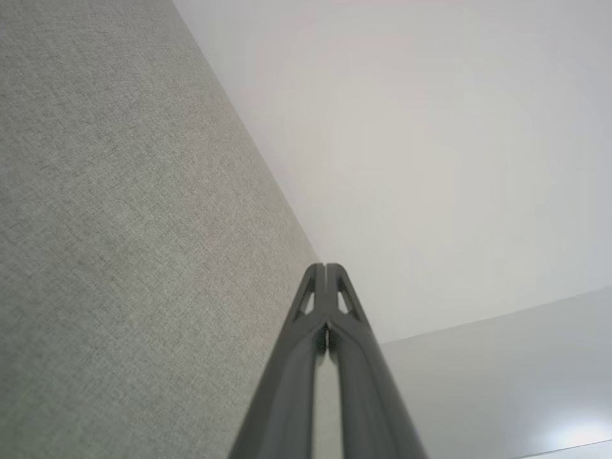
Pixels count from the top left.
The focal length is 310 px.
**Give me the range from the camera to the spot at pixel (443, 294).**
74.4 centimeters

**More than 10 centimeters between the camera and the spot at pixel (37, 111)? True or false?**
true

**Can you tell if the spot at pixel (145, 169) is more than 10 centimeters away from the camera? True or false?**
true

